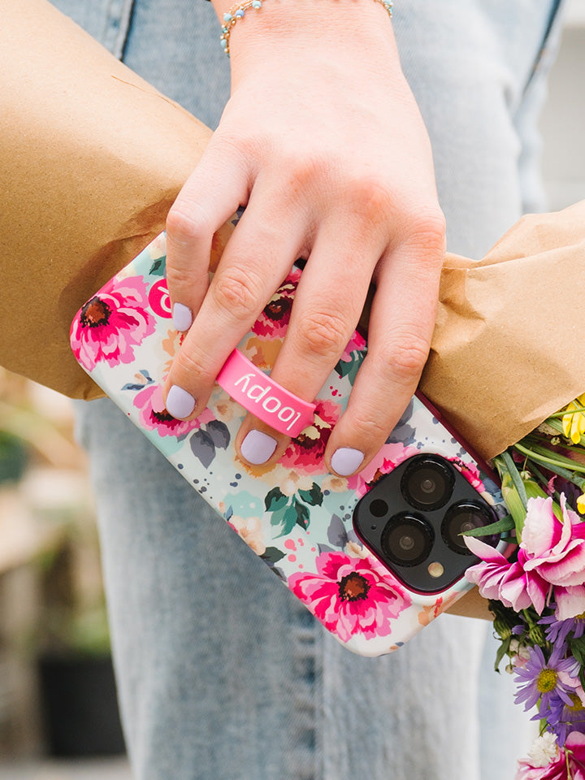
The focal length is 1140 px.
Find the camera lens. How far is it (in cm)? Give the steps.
Position in the image: (407, 539)
Endpoints: (404, 565), (410, 513)
Span in pixels = √((410 − 404)² + (565 − 513)²) = 52 px
Real span ≈ 1.8 cm
Depth = focal length × real span ÷ span in pixels = 1140 × 1.8 ÷ 52 = 39.5 cm
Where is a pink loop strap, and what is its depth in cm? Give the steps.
Position in the image: (264, 396)
Endpoints: (223, 366), (305, 426)
Span in pixels = √((305 − 223)² + (426 − 366)²) = 102 px
Real span ≈ 3.3 cm
Depth = focal length × real span ÷ span in pixels = 1140 × 3.3 ÷ 102 = 36.9 cm
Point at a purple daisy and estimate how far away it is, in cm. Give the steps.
Position in the image: (544, 680)
Endpoints: (524, 709), (563, 647)
Span in pixels = √((563 − 524)² + (709 − 647)²) = 73 px
Real span ≈ 2.3 cm
Depth = focal length × real span ÷ span in pixels = 1140 × 2.3 ÷ 73 = 35.9 cm
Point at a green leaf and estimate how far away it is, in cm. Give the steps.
Position in the image: (492, 527)
Endpoints: (461, 535), (513, 522)
Span in pixels = √((513 − 461)² + (535 − 522)²) = 54 px
Real span ≈ 1.8 cm
Depth = focal length × real span ÷ span in pixels = 1140 × 1.8 ÷ 54 = 38.0 cm
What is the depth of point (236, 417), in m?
0.400
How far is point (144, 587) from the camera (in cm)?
52.6
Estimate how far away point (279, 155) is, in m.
0.355
